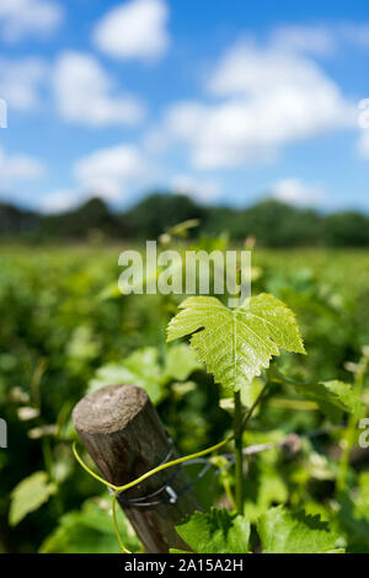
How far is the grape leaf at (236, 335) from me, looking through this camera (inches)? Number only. 21.0
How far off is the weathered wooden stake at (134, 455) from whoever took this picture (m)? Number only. 0.591
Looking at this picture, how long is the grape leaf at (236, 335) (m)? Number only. 0.111
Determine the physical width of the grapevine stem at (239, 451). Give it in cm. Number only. 0.6
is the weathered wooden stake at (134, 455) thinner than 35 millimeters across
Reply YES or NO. NO
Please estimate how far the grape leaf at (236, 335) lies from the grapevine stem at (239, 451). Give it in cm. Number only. 13.4
